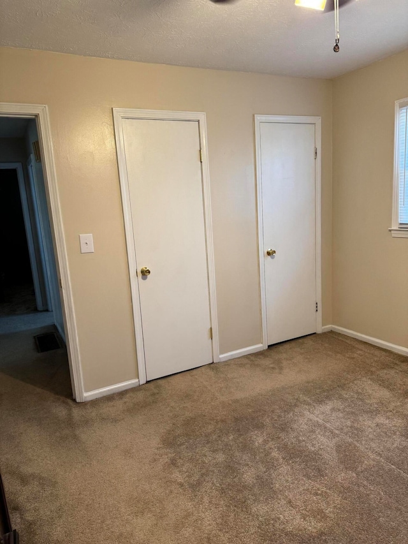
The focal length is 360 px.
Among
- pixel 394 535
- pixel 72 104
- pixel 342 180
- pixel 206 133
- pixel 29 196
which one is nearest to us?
pixel 394 535

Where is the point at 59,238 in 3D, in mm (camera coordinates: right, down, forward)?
(-1003, -235, 2500)

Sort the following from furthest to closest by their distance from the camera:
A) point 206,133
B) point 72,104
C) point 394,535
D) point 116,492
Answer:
point 206,133 → point 72,104 → point 116,492 → point 394,535

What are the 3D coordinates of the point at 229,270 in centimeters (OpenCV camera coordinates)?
(22, -1, 317)

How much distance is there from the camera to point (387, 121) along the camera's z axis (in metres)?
2.96

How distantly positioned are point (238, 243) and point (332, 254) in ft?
3.72

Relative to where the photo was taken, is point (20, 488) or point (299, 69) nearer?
point (20, 488)

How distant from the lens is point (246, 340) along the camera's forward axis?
334 cm

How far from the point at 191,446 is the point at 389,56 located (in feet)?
10.6

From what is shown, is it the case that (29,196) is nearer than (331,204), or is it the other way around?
(331,204)

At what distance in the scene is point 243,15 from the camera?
1.99m

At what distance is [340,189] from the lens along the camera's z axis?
11.5ft

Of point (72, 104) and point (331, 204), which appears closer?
point (72, 104)

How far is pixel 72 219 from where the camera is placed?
252 centimetres

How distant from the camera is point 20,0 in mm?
1714

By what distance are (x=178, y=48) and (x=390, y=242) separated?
89.2 inches

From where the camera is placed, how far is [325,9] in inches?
78.4

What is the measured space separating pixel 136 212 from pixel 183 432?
1570mm

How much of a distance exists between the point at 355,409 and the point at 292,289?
137 cm

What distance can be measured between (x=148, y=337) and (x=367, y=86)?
9.25 feet

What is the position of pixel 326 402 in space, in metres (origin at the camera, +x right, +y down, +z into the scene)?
(0.84, 0.90, 2.47)

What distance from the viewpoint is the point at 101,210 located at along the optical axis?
261 centimetres

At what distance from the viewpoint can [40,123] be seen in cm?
236
